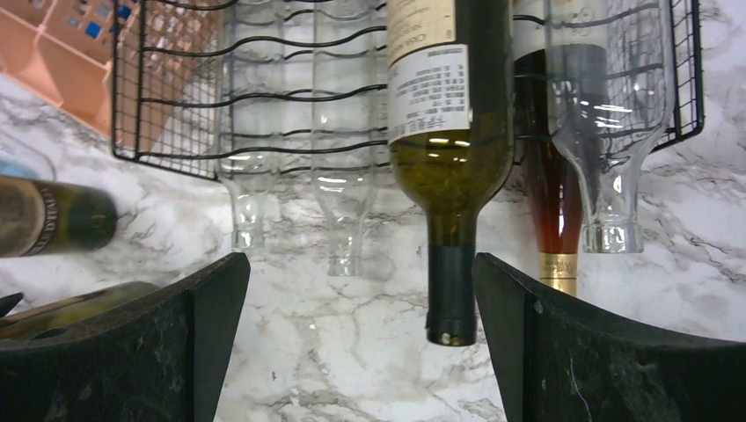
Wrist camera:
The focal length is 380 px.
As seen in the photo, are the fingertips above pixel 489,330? yes
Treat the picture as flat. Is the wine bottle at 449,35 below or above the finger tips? above
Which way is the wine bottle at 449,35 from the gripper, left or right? right
